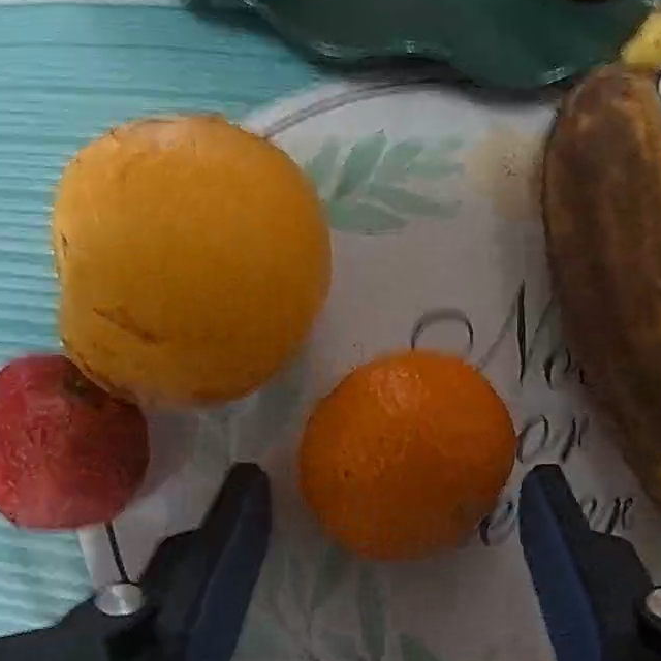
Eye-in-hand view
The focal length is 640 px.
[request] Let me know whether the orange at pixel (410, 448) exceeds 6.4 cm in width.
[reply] no
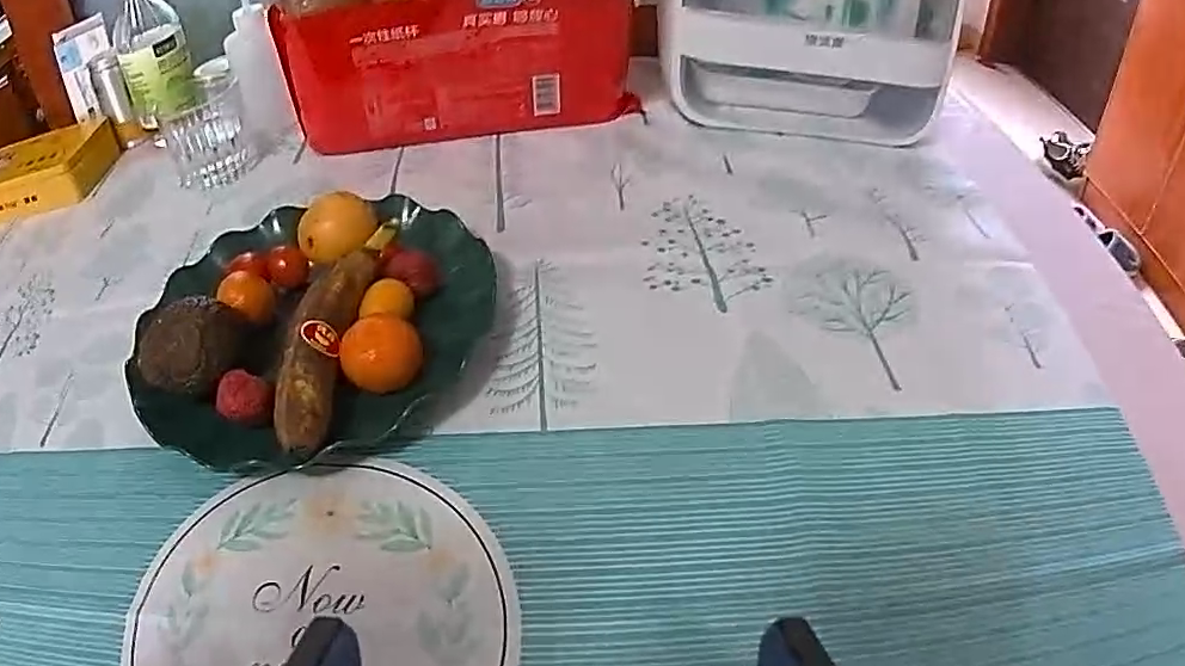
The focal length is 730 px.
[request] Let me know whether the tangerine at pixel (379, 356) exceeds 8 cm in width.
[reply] no
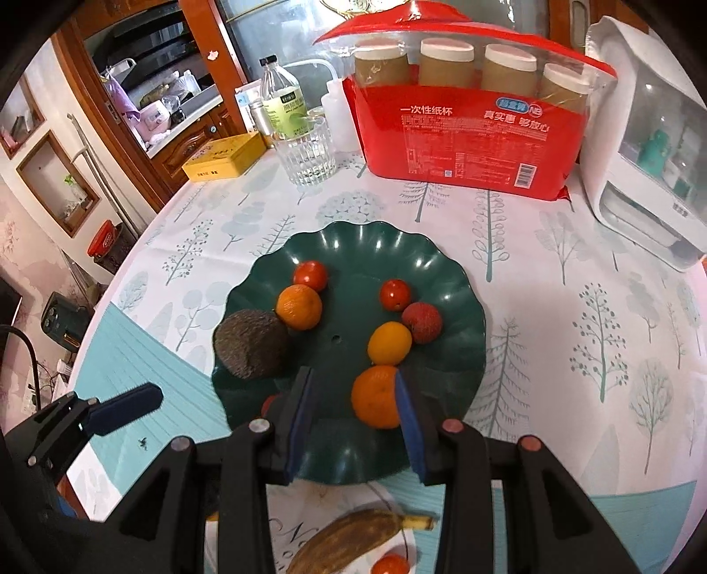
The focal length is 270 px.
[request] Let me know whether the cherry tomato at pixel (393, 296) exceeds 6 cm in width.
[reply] no
